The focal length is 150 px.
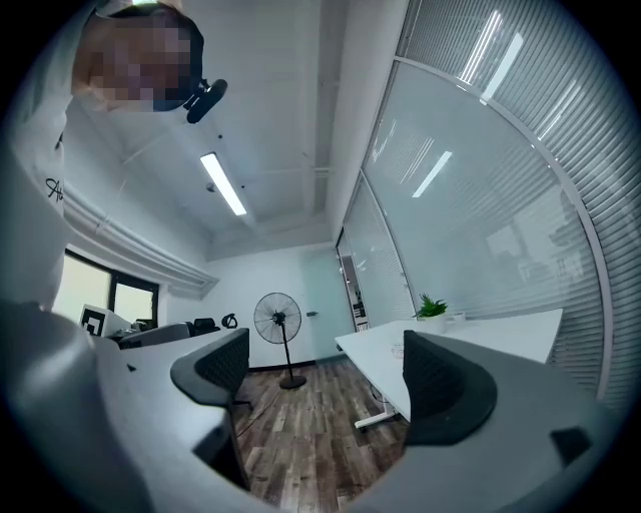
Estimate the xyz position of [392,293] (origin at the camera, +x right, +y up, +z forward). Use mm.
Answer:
(637, -320, 1303)

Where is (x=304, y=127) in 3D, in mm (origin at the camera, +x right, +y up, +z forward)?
(-238, 1775, 1687)

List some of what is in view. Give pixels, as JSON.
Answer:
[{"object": "table", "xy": [472, 337]}]

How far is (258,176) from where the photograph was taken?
2.363m

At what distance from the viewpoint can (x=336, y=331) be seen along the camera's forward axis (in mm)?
2699

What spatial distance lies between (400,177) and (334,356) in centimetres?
292.3

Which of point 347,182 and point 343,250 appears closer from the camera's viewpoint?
point 347,182

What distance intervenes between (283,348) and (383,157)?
124.47 inches

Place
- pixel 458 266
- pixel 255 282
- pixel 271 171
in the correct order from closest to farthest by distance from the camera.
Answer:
pixel 458 266 < pixel 271 171 < pixel 255 282

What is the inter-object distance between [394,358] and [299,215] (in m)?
3.424

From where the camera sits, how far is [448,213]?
633mm

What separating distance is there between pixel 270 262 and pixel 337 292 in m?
1.490

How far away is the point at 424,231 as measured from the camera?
0.836m

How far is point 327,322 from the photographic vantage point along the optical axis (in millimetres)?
2740

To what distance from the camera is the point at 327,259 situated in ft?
10.335

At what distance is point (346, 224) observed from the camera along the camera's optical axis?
236.3cm

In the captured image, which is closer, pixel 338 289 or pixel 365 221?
pixel 365 221

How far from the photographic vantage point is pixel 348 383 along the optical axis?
1.638 meters
